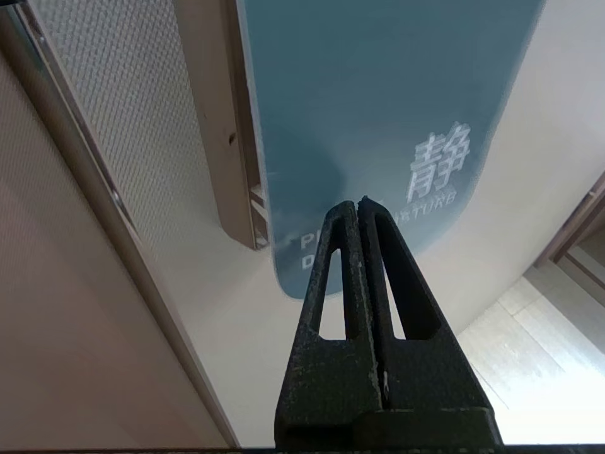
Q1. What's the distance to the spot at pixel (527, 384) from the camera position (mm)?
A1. 1018 millimeters

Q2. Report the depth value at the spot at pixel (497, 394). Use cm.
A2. 99 centimeters

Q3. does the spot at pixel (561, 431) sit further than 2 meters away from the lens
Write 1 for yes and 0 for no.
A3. 0

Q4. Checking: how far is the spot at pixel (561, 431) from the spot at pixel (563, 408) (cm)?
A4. 6 centimeters

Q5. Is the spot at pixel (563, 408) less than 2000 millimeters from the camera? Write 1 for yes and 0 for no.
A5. 1

